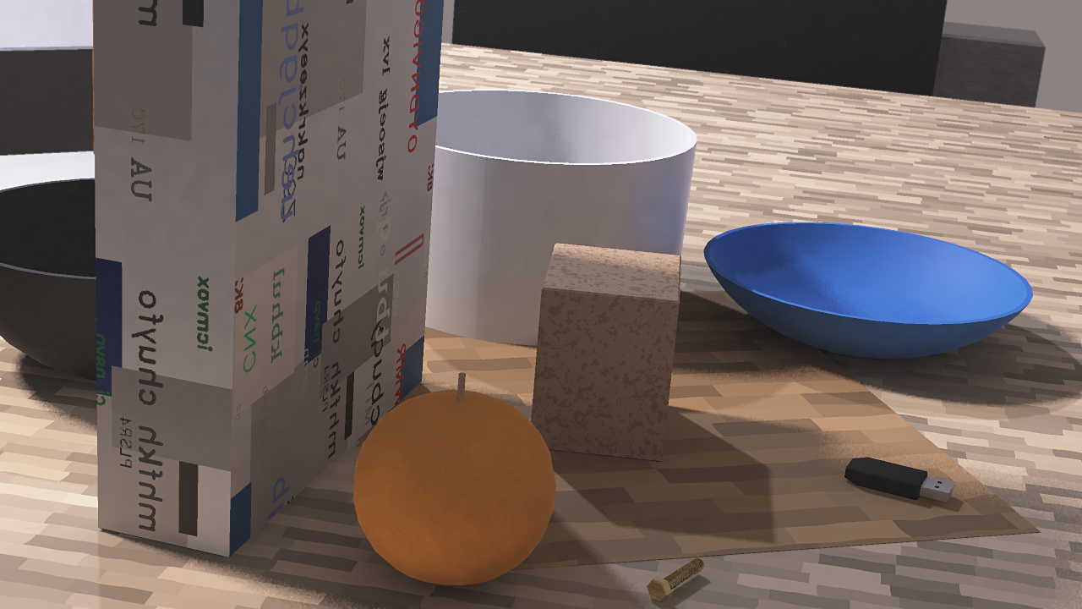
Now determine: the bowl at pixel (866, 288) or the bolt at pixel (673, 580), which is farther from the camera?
the bowl
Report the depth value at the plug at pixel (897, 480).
70.6 centimetres
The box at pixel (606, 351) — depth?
70.8 centimetres
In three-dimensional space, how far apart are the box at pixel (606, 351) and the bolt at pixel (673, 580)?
12.8 centimetres
